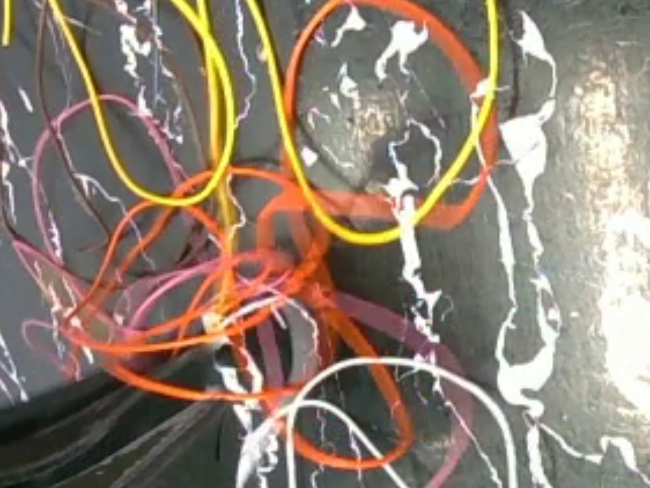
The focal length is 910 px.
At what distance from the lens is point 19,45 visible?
38.0 centimetres

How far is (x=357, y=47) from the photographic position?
0.922 feet

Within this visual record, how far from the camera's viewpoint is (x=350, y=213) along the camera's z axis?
0.302 m

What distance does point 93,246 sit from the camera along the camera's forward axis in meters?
0.392

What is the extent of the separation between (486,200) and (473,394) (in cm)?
6.8

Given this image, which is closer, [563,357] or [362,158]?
[563,357]

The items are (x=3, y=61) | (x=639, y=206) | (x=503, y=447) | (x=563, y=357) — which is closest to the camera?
(x=639, y=206)

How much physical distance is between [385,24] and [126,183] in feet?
0.457

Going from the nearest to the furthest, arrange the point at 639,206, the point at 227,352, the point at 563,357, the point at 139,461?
the point at 139,461 → the point at 639,206 → the point at 563,357 → the point at 227,352

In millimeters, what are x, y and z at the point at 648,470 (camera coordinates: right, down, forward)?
(98, 69, 261)

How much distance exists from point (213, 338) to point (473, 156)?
0.438ft

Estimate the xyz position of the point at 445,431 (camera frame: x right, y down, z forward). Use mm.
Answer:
(41, 64, 306)

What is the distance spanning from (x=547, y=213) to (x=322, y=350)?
107mm

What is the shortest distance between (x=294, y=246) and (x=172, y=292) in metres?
0.070

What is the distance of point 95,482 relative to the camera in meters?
0.109

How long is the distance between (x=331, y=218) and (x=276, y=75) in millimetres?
50

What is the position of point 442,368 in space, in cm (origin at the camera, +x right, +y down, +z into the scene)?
(3.9, 4.2, 29.8)

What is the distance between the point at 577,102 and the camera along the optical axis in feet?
0.793

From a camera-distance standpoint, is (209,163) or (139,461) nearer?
(139,461)

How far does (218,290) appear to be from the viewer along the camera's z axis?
0.349 metres

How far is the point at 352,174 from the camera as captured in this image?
297 mm

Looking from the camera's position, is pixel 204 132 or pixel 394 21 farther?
pixel 204 132

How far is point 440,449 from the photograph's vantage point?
31.0 centimetres
